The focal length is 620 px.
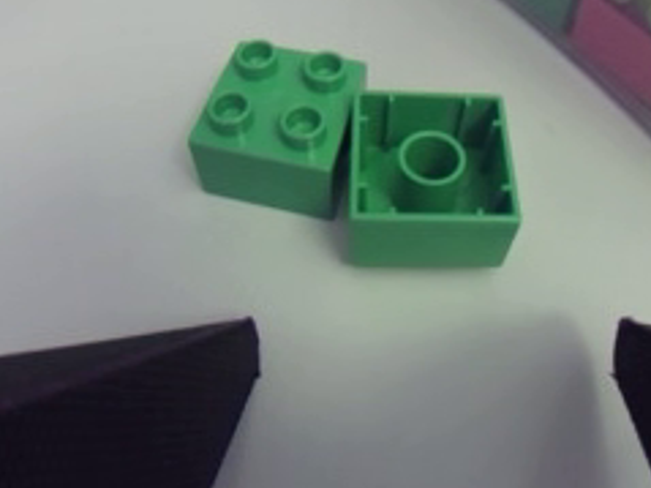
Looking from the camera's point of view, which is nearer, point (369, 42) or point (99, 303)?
point (99, 303)

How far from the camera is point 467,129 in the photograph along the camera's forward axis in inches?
5.09

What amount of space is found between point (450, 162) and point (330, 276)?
0.035 m

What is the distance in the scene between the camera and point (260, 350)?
0.407 ft

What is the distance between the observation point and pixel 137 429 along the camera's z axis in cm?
7.7

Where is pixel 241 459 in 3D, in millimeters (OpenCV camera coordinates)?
(-17, 41, 114)

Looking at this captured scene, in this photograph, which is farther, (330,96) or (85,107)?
(85,107)

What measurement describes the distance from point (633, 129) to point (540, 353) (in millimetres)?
69

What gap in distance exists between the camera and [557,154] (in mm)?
144

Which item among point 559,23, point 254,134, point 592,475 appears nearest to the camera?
point 592,475

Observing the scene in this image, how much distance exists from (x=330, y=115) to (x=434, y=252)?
0.036 meters

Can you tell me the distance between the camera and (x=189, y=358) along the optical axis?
0.305 ft

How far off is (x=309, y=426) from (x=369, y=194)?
47mm

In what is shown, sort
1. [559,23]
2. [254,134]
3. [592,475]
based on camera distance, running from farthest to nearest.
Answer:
[559,23]
[254,134]
[592,475]

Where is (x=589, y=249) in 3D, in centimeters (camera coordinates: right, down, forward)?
(5.9, 0.2, 13.1)

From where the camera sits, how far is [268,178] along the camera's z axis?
0.131 meters

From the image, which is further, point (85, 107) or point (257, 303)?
point (85, 107)

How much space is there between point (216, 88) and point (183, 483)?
3.25 inches

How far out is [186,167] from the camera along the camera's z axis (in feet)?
0.481

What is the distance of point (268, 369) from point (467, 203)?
0.175ft

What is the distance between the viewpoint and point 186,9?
0.175 meters

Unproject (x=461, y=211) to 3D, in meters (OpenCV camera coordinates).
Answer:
(0.028, -0.007, 0.125)

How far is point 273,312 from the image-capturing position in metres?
0.128
